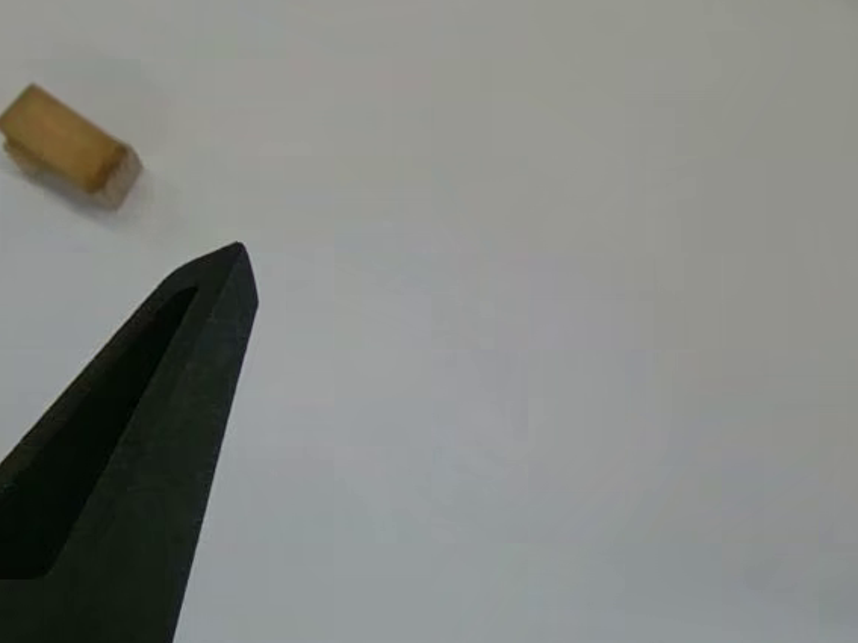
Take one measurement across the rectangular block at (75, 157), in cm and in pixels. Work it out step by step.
Real size ≈ 7.7 cm
Edge pixels: (4, 110), (127, 191)
Size in the image = sqrt((127 - 4)^2 + (191 - 110)^2) = 147 px
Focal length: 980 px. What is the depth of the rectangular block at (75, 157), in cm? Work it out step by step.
Distance = focal length * real size / size in the image = 980 * 7.7 / 147 = 51.3 cm
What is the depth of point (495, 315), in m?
0.571
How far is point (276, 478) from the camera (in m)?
0.519
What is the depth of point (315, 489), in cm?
52.1
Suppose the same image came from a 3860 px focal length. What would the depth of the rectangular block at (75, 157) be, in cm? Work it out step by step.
Distance = focal length * real size / size in the image = 3860 * 7.7 / 147 = 202.2 cm
